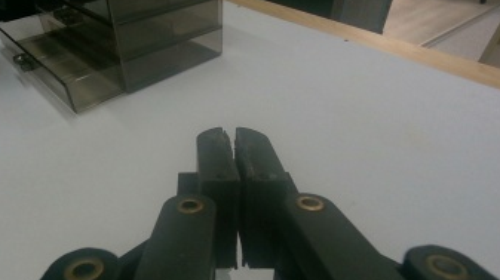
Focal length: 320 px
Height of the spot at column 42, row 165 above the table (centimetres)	0.0
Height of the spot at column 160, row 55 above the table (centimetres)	2.8
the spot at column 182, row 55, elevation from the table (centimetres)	2.0
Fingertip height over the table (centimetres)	8.8
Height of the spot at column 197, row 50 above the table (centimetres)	1.9
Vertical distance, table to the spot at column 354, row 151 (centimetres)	0.0
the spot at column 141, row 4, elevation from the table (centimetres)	8.0
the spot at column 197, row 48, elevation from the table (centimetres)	2.1
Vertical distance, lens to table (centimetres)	16.8
